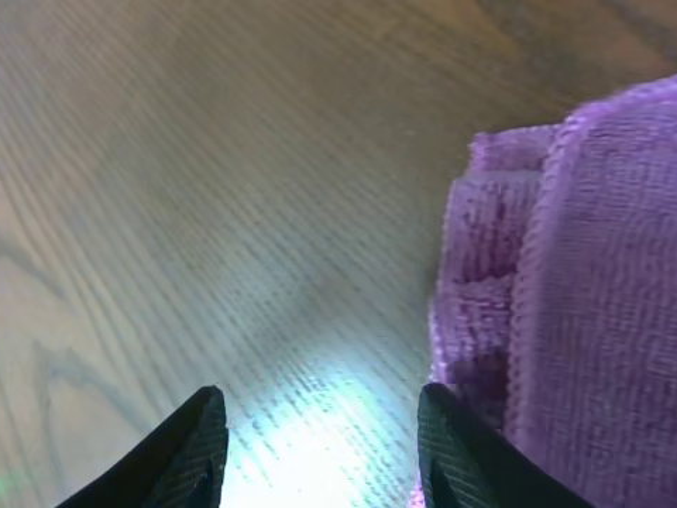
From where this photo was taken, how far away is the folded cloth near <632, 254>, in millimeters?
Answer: The folded cloth near <632, 254> sits about 109 mm away.
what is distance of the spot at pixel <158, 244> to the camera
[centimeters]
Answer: I'd estimate 18.4 cm.
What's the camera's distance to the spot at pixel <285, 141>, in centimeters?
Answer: It's 16.1 cm away.
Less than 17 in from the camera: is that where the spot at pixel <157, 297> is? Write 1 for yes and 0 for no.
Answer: 1
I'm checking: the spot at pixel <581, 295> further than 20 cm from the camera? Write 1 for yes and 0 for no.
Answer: 0
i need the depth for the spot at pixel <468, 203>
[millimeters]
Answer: The camera is 121 mm from the spot at pixel <468, 203>.
